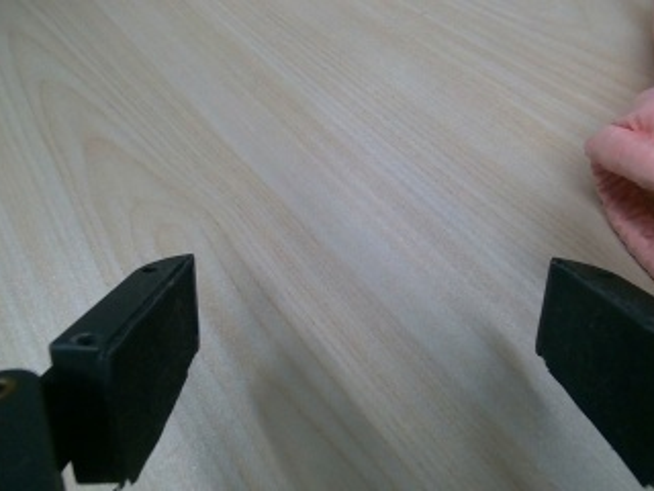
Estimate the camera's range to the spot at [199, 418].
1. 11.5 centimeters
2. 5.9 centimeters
1. 11.5 centimeters
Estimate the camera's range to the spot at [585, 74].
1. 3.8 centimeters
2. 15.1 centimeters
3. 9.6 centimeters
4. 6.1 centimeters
2. 15.1 centimeters
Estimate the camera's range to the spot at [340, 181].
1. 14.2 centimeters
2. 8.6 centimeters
1. 14.2 centimeters
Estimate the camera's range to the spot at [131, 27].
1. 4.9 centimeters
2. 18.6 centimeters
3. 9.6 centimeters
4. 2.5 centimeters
2. 18.6 centimeters
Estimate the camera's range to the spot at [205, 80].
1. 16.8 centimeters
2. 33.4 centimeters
1. 16.8 centimeters
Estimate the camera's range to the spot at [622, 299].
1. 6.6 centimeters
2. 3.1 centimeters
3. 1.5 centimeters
1. 6.6 centimeters
